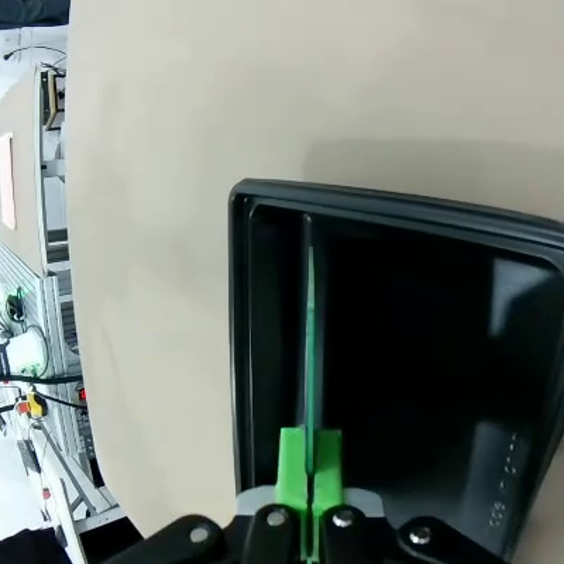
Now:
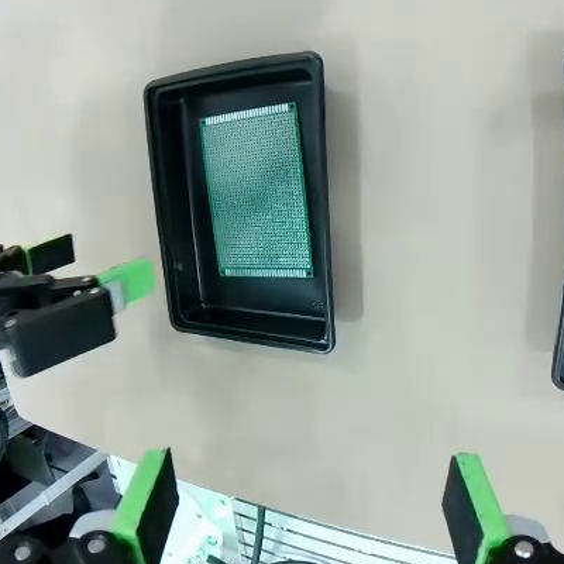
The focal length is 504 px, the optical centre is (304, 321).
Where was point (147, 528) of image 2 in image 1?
on the gripper
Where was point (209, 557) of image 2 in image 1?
out of view
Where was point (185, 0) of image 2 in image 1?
[327, 20]
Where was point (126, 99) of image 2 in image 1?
[228, 179]
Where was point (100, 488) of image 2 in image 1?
hidden
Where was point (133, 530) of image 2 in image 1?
on the gripper
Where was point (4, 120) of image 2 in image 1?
[101, 155]
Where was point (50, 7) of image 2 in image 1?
[150, 10]
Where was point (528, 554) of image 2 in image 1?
on the gripper
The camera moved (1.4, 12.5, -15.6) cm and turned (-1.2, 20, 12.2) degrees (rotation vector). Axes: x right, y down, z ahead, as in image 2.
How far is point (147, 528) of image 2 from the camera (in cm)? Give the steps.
Match in image 1: it moves with the camera, so can't triangulate
Depth by eye: about 10.9 cm
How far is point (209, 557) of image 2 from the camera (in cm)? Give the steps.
Match in image 1: out of view, so can't triangulate
Depth by eye: about 68.9 cm
